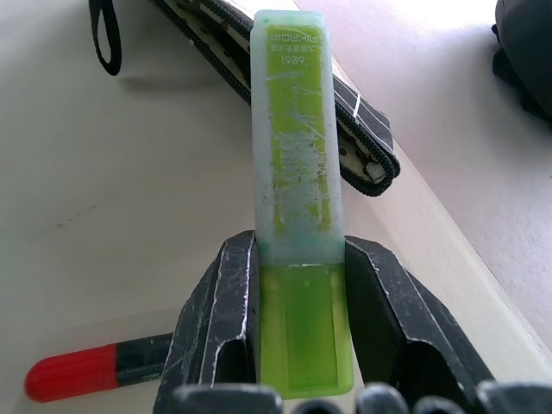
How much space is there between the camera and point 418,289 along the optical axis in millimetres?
67

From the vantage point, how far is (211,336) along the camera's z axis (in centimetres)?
5.7

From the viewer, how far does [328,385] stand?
0.086 metres

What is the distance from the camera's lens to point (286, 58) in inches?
3.82

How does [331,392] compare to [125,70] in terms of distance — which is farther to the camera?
[125,70]

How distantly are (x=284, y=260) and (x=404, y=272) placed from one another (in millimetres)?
29

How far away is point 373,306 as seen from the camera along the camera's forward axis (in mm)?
68

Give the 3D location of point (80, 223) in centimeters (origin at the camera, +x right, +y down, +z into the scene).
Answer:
(-9.4, 0.8, 16.7)

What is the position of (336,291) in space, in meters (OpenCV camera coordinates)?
(0.016, 0.022, 0.086)

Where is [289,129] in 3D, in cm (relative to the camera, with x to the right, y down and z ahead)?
(0.5, -2.1, 9.3)

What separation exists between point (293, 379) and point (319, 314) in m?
0.018

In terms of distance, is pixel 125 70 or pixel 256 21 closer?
pixel 256 21

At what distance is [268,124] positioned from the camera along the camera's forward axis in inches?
3.68

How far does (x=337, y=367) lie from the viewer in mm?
85

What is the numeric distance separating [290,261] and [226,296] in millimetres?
26

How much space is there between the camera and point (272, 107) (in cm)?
9.4

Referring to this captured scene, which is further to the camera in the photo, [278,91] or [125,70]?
[125,70]

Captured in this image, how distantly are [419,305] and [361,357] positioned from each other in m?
0.021

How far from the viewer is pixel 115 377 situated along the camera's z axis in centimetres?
13.7

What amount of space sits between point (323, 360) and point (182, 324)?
0.137 feet
